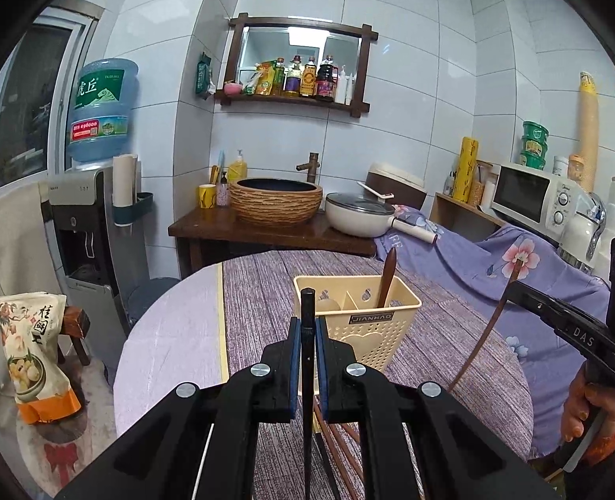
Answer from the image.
which of the spot at column 238, row 388 and the spot at column 325, row 239 does the camera see from farther away the spot at column 325, row 239
Which is the more distant of the spot at column 300, row 442 and the spot at column 442, row 79? the spot at column 442, row 79
nearer the camera? the spot at column 410, row 133 or the spot at column 427, row 250 the spot at column 427, row 250
please estimate depth for the spot at column 149, row 235
I need it in millimeters. 871 millimeters
How much is the distance from the spot at column 442, row 79 to the spot at column 410, row 133? I need it in millimeters. 440 millimeters
Give the 3D distance separating the spot at column 325, row 239 and the spot at column 427, row 250. I need it in millimeters. 382 millimeters
